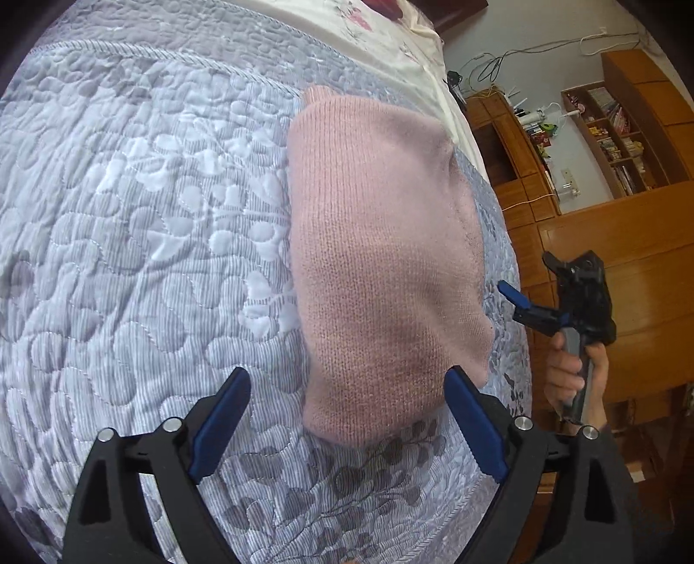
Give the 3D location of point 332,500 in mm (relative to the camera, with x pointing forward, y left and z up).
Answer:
(143, 10, -140)

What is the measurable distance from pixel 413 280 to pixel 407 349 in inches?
1.55

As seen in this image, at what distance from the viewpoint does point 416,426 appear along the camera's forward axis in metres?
0.207

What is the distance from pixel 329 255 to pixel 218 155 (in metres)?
0.116

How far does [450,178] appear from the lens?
0.241 meters

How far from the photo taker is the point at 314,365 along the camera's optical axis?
0.137 meters

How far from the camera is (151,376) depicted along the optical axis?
0.102 m

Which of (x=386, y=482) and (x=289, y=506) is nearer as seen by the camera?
(x=289, y=506)

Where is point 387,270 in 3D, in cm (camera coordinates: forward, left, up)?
(13.9, -2.1, 1.4)

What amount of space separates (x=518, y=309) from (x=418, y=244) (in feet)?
0.873

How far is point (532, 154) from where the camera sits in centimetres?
126.4

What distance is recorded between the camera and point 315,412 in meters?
0.136

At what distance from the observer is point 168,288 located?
0.122 m

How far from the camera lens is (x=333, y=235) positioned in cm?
13.7

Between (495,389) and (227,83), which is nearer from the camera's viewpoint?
(227,83)

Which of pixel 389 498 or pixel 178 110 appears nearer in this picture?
pixel 178 110

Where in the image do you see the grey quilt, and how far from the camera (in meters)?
[143, 242], 0.113 meters

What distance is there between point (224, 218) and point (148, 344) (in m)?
0.090
